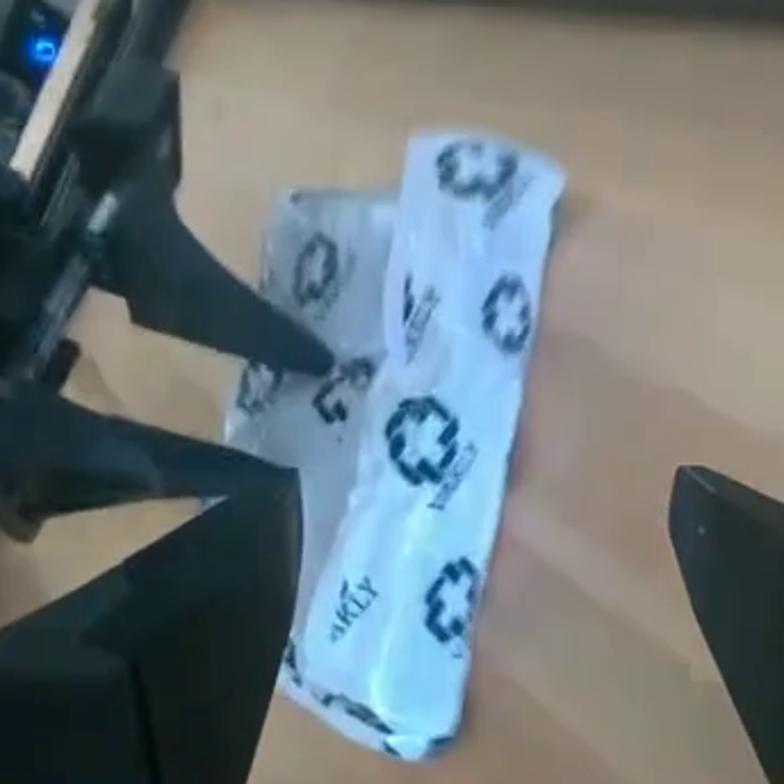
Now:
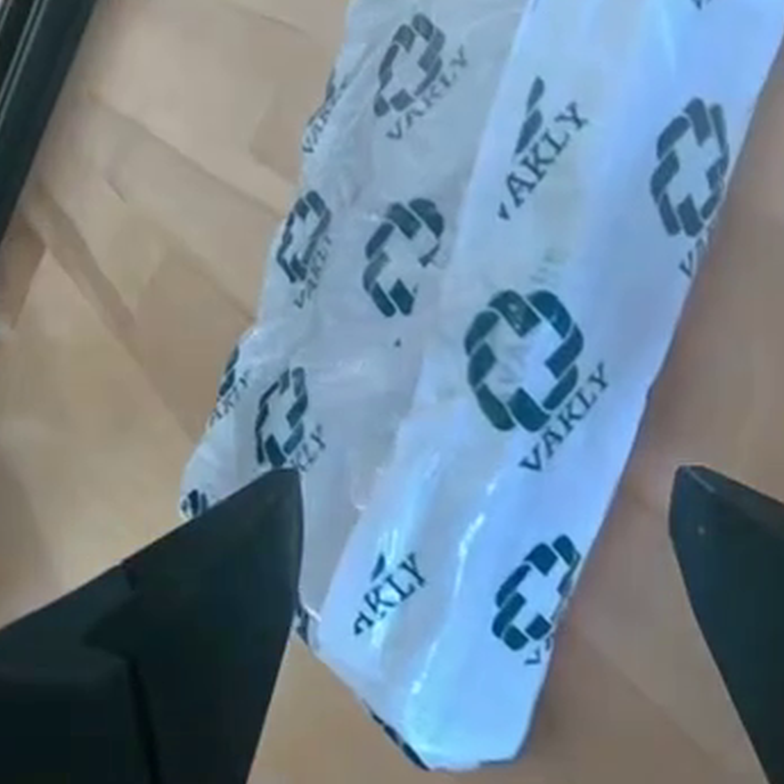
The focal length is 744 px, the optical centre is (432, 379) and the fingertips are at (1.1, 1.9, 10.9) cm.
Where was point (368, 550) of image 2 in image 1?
[335, 579]
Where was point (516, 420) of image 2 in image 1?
[423, 478]
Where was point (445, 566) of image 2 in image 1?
[389, 579]
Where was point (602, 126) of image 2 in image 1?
[449, 300]
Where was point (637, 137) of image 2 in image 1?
[472, 302]
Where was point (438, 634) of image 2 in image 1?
[389, 628]
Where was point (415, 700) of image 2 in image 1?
[378, 683]
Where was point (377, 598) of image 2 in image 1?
[345, 611]
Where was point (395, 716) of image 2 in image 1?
[364, 698]
